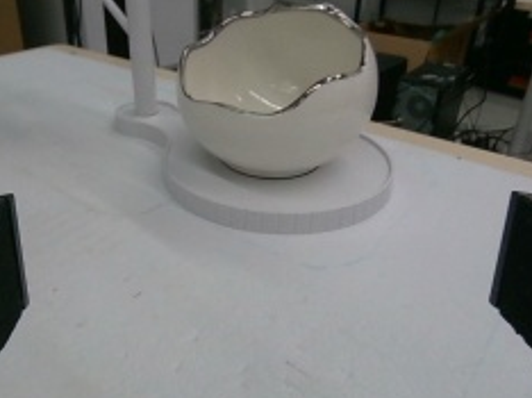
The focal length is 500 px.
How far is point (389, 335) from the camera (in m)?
0.229
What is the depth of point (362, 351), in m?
0.220
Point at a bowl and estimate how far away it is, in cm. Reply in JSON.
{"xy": [280, 71], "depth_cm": 37.8}
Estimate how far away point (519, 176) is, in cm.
36.8
